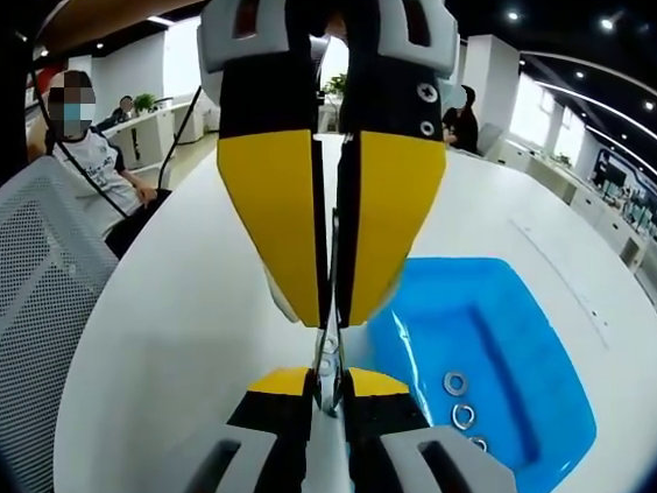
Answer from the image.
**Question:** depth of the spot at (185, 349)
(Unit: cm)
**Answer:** 14cm.

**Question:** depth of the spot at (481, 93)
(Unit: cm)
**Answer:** 286cm.

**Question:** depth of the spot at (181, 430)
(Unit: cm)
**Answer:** 9cm.

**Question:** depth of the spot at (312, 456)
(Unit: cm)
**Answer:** 10cm.

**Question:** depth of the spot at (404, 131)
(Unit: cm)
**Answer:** 5cm.

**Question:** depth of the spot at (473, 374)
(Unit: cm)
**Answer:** 14cm.

